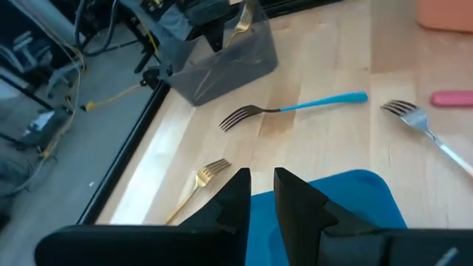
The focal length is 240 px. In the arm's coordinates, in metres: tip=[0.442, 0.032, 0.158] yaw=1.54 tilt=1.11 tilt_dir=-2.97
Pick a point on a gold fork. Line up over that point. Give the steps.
Gold fork: pixel (205, 174)
Spot straight below the gripper: (316, 261)
Gap right in the picture ≈ -0.120 m
Gap up in the picture ≈ 0.115 m
Picture right, in the arm's axes = (cos(yaw), sin(yaw)) = (cos(1.54), sin(1.54)) = (0.031, 1.000)
Picture up, in the arm's axes = (-sin(yaw), cos(yaw)) = (-1.000, 0.031)
Move = gap right × picture right + gap up × picture up = -0.120 × (0.031, 1.000) + 0.115 × (-1.000, 0.031) = (-0.119, -0.116) m
Target = tip + move = (0.442, 0.032) + (-0.119, -0.116) = (0.323, -0.084) m
Distance to move = √((-0.119)² + (-0.116)²) = 0.166 m
Lined up before the move (within 0.02 m)? 0.166 ≥ 0.02, so no
